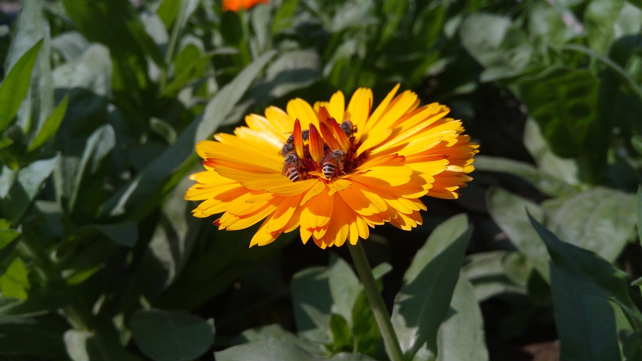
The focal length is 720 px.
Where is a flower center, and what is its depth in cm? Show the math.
Pixel: (321, 150)
Edge pixels: (283, 164), (354, 137)
Apparent span = sqrt((354 - 283)^2 + (164 - 137)^2) = 76 px
True span ≈ 1.8 cm
Depth = focal length * true span / apparent span = 720 * 1.8 / 76 = 17.1 cm
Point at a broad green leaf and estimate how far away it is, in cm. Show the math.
Pixel: (179, 151)
Edge pixels: (120, 215), (272, 52)
Apparent span = sqrt((272 - 120)^2 + (215 - 52)^2) = 223 px
True span ≈ 7.1 cm
Depth = focal length * true span / apparent span = 720 * 7.1 / 223 = 22.9 cm
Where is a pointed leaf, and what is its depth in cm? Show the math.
Pixel: (430, 287)
Edge pixels: (405, 354), (457, 216)
Apparent span = sqrt((457 - 405)^2 + (354 - 216)^2) = 147 px
True span ≈ 3.8 cm
Depth = focal length * true span / apparent span = 720 * 3.8 / 147 = 18.6 cm
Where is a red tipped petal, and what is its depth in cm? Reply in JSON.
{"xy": [298, 139], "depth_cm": 16.9}
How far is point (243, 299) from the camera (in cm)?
27.1
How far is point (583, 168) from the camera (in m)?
0.27
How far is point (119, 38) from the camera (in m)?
0.28
